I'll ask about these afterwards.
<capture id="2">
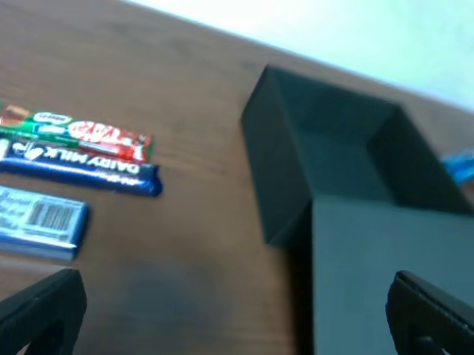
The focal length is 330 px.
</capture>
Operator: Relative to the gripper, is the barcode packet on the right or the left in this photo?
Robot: left
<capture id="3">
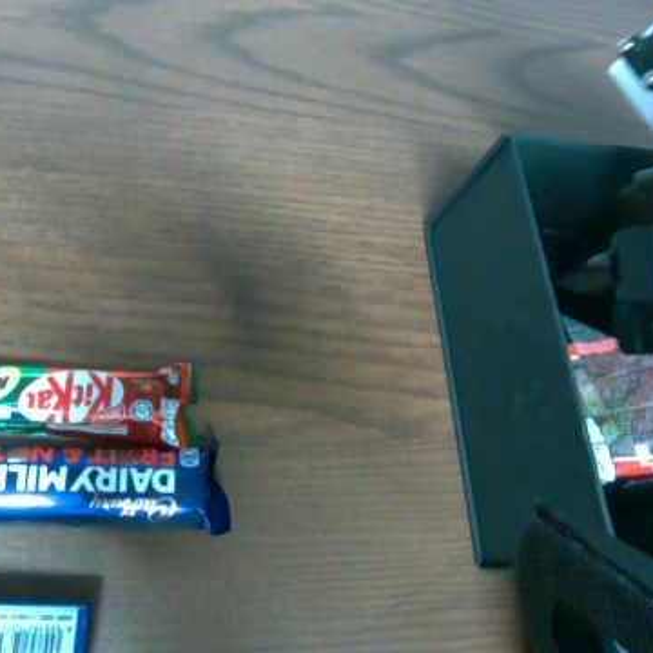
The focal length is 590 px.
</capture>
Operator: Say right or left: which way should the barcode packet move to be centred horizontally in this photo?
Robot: left
